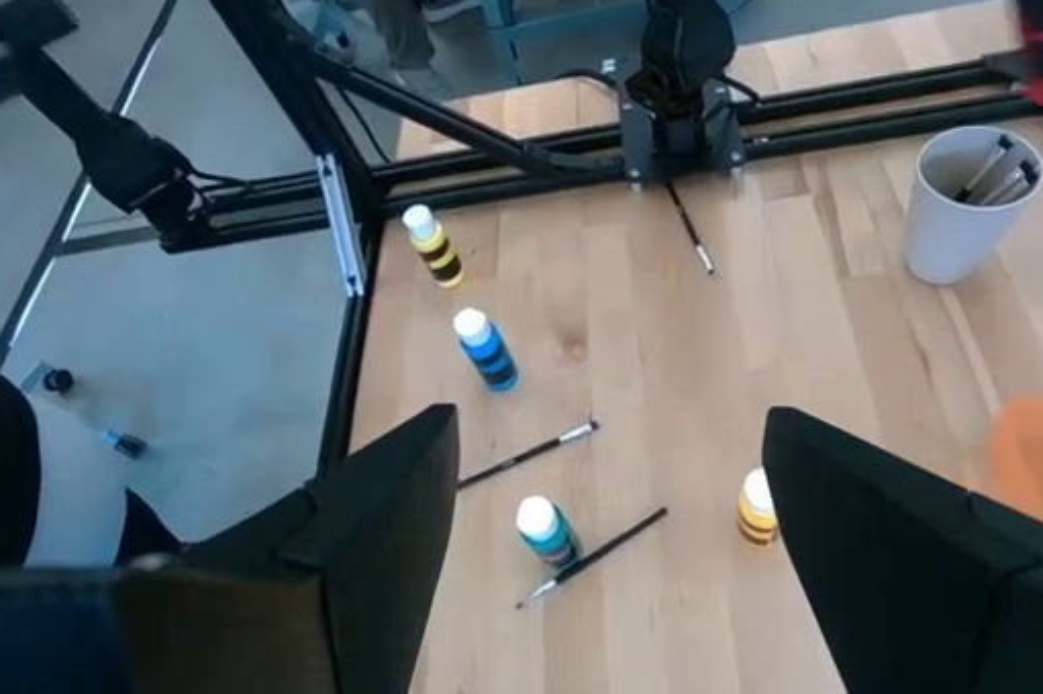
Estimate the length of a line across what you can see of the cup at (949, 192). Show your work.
Real span: about 8.2 cm
Edge pixels: (916, 167), (1002, 232)
Span in the image = sqrt((1002 - 916)^2 + (232 - 167)^2) = 108 px
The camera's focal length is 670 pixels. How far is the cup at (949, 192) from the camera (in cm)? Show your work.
Depth = focal length * real span / span in the image = 670 * 8.2 / 108 = 50.9 cm
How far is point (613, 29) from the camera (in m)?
2.084
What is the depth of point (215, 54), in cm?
270.5
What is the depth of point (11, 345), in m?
2.019
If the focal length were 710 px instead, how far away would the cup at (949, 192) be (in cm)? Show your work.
Depth = focal length * real span / span in the image = 710 * 8.2 / 108 = 53.9 cm
